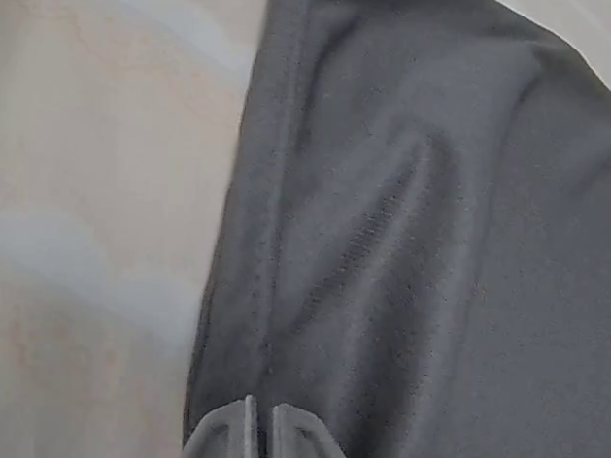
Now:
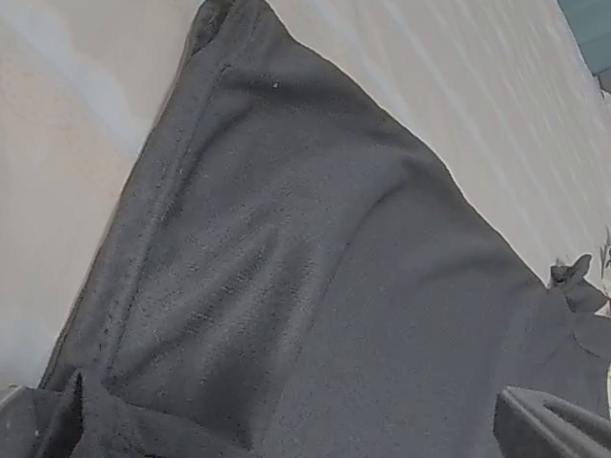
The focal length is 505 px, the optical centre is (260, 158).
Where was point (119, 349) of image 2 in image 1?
[277, 296]
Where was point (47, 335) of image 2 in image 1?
[188, 291]
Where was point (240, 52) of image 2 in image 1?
out of view
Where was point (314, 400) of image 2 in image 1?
[505, 324]
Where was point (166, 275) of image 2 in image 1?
[309, 204]
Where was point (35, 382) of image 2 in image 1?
[187, 349]
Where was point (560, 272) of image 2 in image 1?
out of view
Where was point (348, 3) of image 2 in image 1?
out of view
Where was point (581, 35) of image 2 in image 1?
out of view
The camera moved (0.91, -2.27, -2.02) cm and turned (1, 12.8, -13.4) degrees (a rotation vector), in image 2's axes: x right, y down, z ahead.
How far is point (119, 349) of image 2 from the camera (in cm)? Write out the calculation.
In image 1: (277, 296)
Lens distortion: too large to triangulate
Depth ≈ 13.6 cm
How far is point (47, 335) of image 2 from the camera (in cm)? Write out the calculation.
In image 1: (188, 291)
Lens distortion: too large to triangulate
Depth ≈ 12.6 cm
